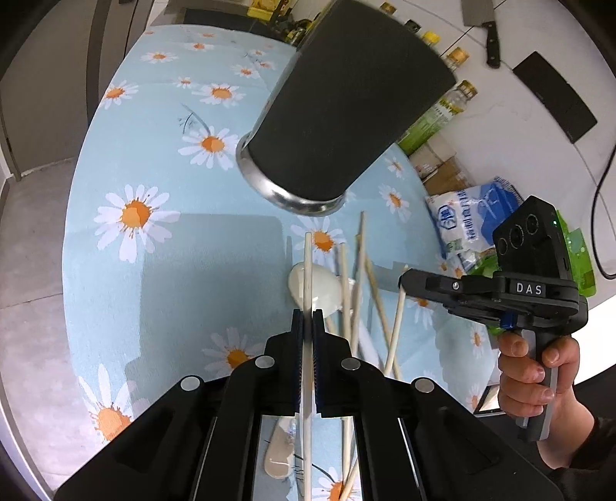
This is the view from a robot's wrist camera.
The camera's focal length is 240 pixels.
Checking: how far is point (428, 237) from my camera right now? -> 31.0cm.
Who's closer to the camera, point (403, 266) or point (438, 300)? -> It's point (438, 300).
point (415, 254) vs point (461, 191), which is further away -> I think point (461, 191).
